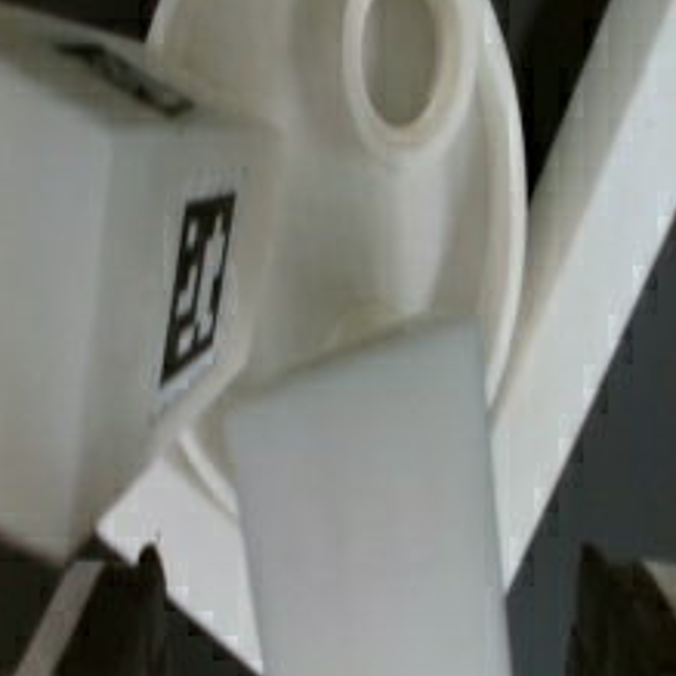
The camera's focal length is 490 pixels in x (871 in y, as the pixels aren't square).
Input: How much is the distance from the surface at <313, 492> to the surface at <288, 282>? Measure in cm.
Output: Just about 8.3cm.
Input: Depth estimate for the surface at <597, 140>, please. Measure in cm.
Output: Its depth is about 12.7cm.
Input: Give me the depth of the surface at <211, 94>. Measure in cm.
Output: I'd say 12.2cm.
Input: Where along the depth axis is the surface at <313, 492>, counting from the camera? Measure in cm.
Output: 6.7cm from the camera.
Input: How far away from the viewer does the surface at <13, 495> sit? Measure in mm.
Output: 69mm or so.
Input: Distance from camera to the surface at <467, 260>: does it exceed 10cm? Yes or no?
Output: yes
